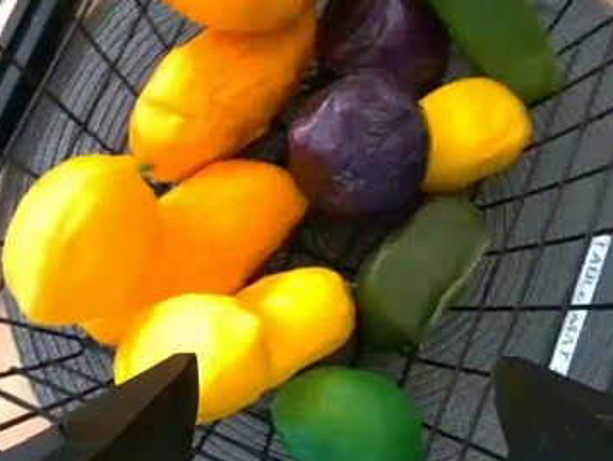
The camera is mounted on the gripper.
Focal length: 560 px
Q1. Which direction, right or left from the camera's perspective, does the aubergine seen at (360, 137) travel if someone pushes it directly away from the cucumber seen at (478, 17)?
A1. left

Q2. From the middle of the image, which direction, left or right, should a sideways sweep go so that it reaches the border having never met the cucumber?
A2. left

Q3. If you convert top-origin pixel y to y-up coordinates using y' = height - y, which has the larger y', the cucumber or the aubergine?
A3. the cucumber

